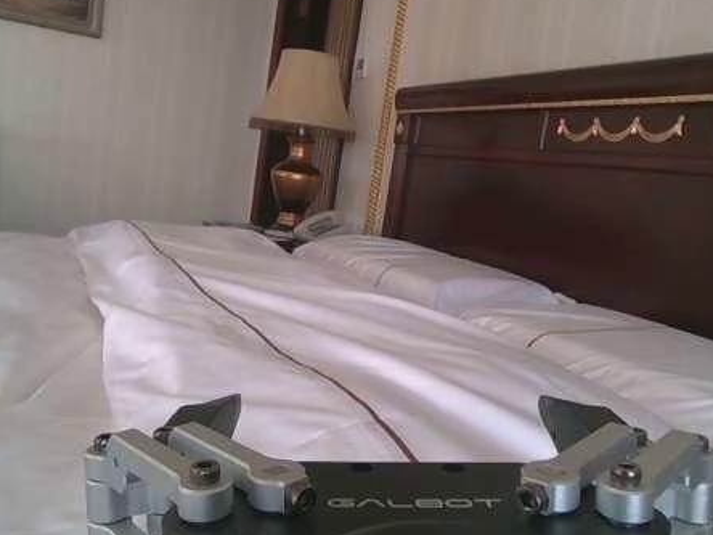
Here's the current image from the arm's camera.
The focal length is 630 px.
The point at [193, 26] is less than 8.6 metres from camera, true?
Yes.
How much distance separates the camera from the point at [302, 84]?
2.45 metres.
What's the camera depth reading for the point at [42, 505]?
0.32 metres.
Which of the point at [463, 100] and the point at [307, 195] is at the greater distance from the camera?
The point at [307, 195].
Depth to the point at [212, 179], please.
3.73 metres.
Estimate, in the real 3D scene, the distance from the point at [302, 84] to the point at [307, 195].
0.44 metres.
